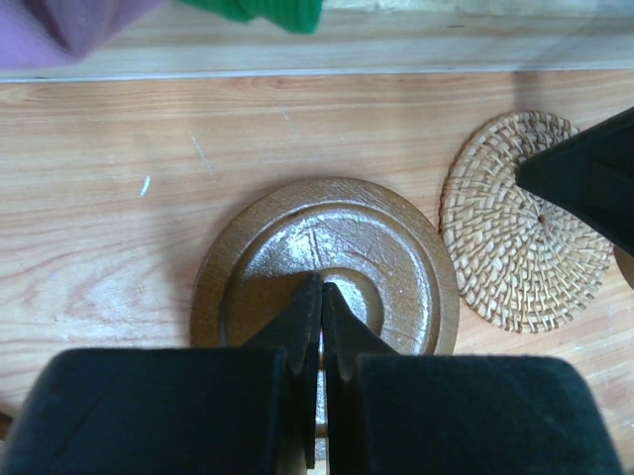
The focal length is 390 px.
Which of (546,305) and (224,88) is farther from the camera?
(546,305)

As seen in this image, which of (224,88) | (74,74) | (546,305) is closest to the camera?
(74,74)

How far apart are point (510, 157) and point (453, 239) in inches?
1.95

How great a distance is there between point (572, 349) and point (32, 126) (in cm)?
25.6

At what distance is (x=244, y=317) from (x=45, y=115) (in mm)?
94

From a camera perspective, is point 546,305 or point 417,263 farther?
point 546,305

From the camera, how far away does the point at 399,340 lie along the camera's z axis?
0.517 feet

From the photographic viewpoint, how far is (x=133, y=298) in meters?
0.135

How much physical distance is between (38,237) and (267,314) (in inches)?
3.15

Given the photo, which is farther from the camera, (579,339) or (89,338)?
(579,339)

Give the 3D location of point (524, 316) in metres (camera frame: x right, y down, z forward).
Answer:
(0.096, 0.036, 0.184)

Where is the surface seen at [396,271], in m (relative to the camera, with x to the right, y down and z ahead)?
(0.030, 0.012, 0.156)

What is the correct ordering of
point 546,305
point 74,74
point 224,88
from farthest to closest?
1. point 546,305
2. point 224,88
3. point 74,74

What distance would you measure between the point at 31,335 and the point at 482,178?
0.186 metres

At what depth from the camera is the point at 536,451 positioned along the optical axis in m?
0.029

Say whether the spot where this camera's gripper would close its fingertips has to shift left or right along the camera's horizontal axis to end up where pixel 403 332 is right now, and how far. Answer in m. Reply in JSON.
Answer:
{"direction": "right", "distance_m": 0.034}

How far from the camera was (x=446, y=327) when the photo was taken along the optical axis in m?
0.163

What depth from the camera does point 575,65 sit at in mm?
186

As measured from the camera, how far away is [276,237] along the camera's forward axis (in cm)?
14.2

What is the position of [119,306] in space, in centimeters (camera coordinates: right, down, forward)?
(-7.1, 2.3, 13.4)

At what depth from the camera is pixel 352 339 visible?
8.8 centimetres

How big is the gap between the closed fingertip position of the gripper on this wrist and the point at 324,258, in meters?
0.012

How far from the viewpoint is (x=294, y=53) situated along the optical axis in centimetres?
12.8

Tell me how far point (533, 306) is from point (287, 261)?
12.4 centimetres

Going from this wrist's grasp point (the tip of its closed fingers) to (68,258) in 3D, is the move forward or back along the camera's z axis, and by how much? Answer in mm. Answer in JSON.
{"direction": "back", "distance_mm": 21}

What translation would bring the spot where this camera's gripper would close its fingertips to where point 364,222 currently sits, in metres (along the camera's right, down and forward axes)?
(0.017, -0.026, 0.002)

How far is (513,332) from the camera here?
18.3cm
